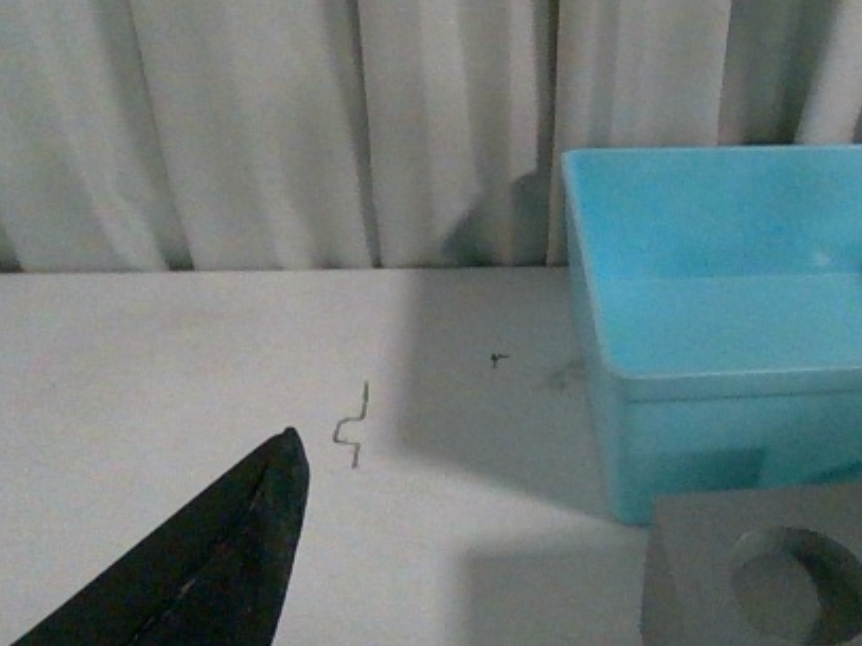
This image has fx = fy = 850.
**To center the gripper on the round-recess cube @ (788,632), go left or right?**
Right

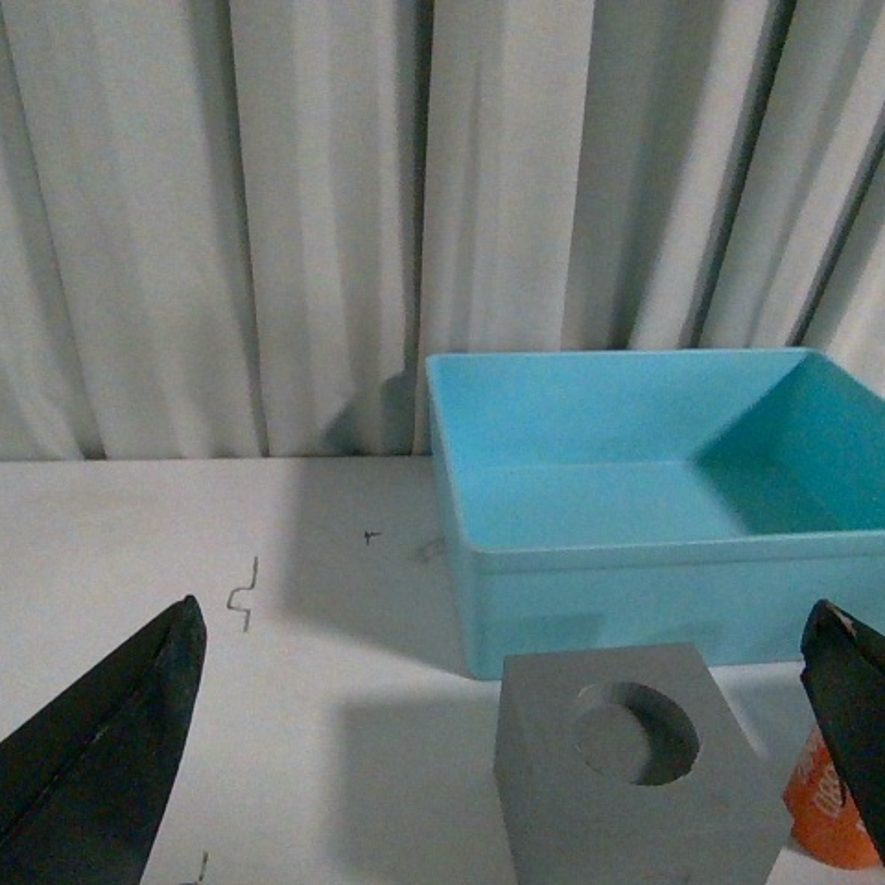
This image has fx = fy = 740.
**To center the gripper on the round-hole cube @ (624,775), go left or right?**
Right

